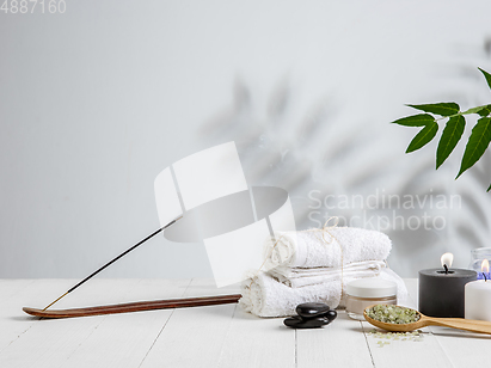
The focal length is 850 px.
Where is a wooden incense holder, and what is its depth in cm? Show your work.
Pixel: (135, 306)
Edge pixels: (28, 313), (238, 299)
Span in pixels = sqrt((238 - 28)**2 + (313 - 299)**2) = 210 px
Actual span ~ 26.9 cm
Distance from the camera = focal length * actual span / span in pixels = 850 * 26.9 / 210 = 108.9 cm
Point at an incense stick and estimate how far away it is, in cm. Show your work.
Pixel: (114, 261)
Edge pixels: (42, 310), (182, 216)
Span in pixels = sqrt((182 - 42)**2 + (310 - 216)**2) = 169 px
Actual span ~ 20.2 cm
Distance from the camera = focal length * actual span / span in pixels = 850 * 20.2 / 169 = 101.6 cm
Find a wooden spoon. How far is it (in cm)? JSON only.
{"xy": [459, 325], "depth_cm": 96.1}
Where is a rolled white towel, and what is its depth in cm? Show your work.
Pixel: (290, 298)
Edge pixels: (239, 300), (404, 286)
Span in pixels = sqrt((404 - 239)**2 + (300 - 286)**2) = 166 px
Actual span ~ 20.2 cm
Distance from the camera = focal length * actual span / span in pixels = 850 * 20.2 / 166 = 103.4 cm
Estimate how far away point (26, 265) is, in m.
1.349
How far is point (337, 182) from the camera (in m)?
1.336
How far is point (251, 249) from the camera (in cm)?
133.7
